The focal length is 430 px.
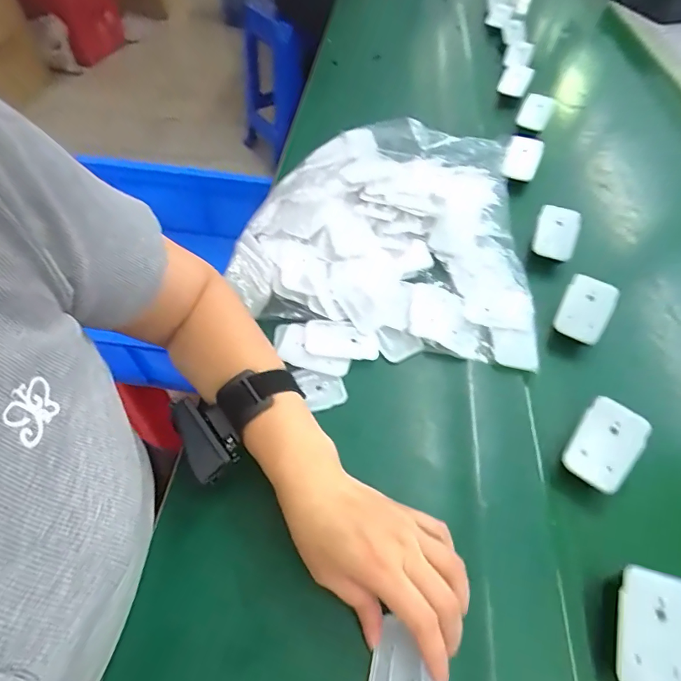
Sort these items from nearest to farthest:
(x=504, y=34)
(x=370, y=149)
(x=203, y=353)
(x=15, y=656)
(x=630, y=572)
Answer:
(x=15, y=656) → (x=630, y=572) → (x=203, y=353) → (x=370, y=149) → (x=504, y=34)

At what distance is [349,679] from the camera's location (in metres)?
0.267

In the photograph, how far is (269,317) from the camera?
0.437 m

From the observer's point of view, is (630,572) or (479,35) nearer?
(630,572)

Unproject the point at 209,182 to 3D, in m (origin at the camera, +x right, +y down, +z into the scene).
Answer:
(-0.236, -0.285, 0.766)

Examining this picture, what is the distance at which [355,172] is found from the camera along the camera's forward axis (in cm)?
49.3

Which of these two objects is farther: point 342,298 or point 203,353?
point 342,298

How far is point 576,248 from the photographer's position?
45.8cm

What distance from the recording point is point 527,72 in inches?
25.42

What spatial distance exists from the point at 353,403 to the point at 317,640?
0.584ft

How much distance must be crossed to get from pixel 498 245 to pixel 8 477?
1.483ft

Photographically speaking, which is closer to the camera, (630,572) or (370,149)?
(630,572)

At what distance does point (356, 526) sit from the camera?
268 millimetres

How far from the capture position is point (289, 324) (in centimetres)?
42.4

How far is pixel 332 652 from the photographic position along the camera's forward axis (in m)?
0.277

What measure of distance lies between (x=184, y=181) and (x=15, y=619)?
2.451 feet

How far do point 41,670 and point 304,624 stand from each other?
160 mm

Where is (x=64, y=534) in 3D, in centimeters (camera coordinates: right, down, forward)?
(-11.9, 8.4, 18.4)

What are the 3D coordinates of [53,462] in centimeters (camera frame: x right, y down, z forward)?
(-12.5, 5.3, 18.6)

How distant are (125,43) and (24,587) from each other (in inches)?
93.78

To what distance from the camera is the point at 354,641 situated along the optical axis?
0.279m

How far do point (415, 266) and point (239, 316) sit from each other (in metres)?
0.205

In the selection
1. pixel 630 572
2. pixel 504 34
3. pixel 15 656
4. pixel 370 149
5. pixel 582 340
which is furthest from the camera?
pixel 504 34
